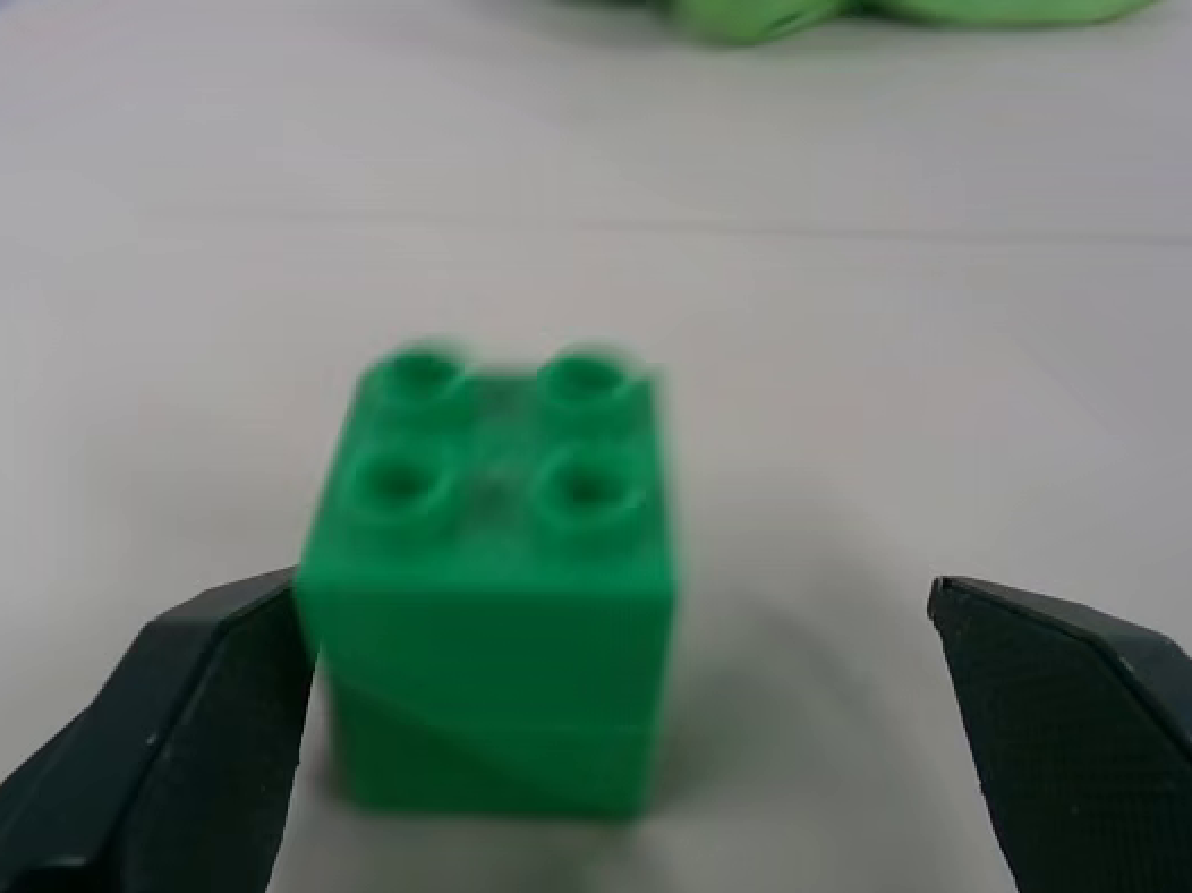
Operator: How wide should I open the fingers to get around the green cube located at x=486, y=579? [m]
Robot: 0.032 meters
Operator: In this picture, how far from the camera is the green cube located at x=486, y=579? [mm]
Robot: 78 millimeters
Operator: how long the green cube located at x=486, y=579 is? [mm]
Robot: 49 millimeters
